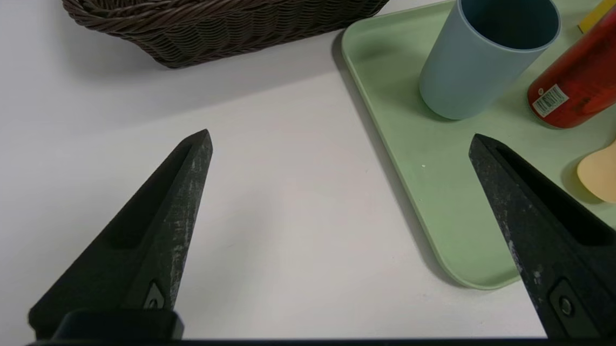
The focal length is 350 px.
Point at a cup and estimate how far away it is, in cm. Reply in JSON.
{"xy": [486, 49], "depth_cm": 22.6}
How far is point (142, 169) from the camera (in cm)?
28.7
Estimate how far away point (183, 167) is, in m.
0.100
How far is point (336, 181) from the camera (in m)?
0.291
